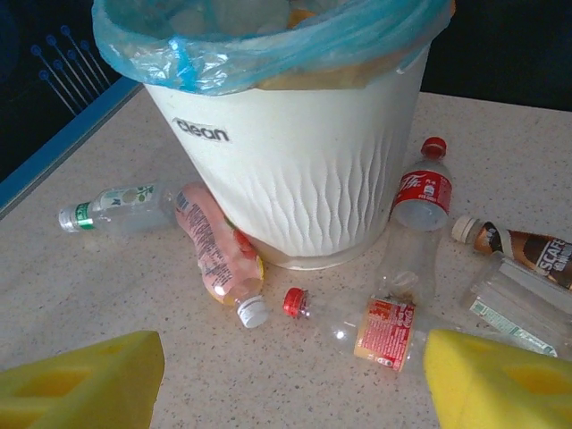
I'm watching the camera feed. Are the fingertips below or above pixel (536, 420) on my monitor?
above
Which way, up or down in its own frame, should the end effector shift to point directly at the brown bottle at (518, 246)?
down
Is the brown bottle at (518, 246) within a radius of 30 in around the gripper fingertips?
yes
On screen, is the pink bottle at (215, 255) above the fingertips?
yes
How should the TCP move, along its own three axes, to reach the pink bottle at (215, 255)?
3.2 in to the left, 5.4 in down, 10.3 in forward
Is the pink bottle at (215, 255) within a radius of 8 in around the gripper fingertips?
no
